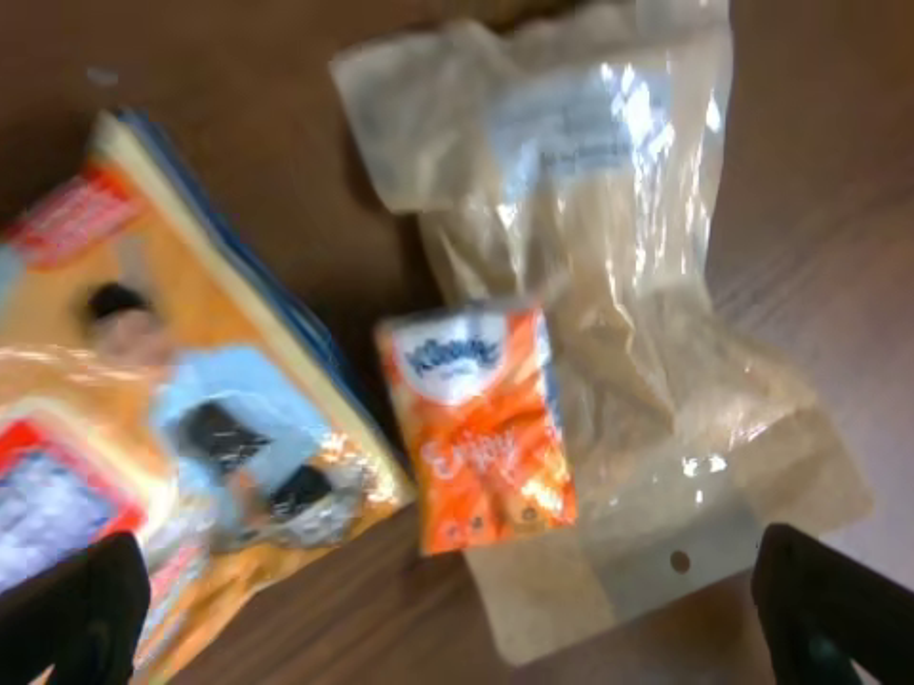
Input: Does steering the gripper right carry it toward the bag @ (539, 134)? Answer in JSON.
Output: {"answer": true}
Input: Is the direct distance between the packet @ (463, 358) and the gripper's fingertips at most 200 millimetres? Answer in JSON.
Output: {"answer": true}
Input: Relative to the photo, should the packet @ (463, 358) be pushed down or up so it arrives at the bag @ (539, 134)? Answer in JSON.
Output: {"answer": "up"}
